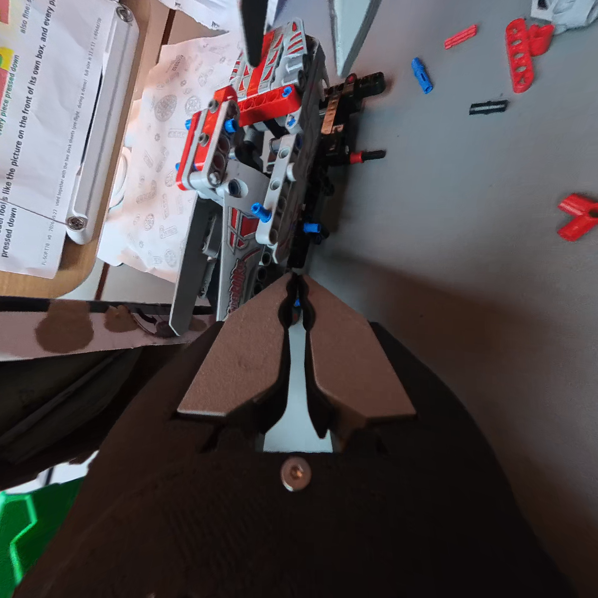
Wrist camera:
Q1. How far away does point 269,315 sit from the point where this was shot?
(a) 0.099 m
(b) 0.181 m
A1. a

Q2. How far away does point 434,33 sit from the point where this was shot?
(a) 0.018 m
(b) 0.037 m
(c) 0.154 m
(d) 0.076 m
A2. c

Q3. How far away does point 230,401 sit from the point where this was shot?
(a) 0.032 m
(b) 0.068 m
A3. b

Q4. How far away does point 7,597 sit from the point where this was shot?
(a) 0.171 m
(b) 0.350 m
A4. a

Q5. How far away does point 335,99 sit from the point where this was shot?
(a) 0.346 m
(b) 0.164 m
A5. b

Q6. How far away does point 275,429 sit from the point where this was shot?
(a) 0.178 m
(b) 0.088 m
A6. a

